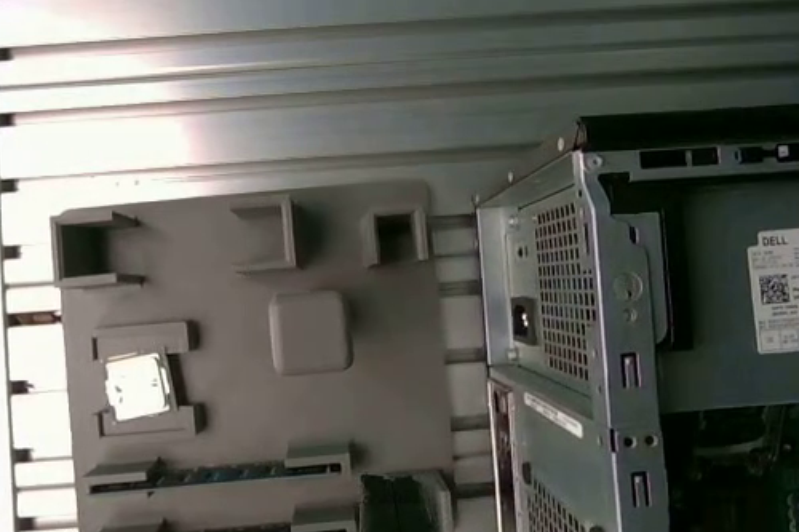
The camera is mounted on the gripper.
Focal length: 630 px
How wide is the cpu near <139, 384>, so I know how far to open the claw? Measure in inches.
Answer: About 1.4 inches.
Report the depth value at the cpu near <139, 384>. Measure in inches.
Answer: About 13.8 inches.
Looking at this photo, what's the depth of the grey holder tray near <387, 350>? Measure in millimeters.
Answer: About 368 millimeters.
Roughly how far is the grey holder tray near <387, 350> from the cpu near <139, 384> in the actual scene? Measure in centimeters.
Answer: About 14.1 centimeters.
